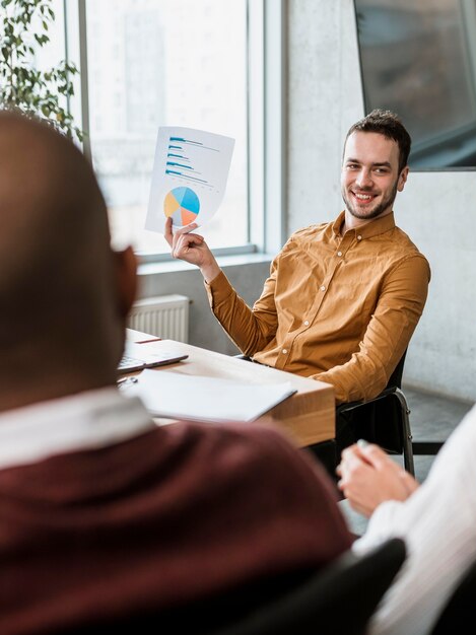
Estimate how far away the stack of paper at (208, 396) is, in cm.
167.0
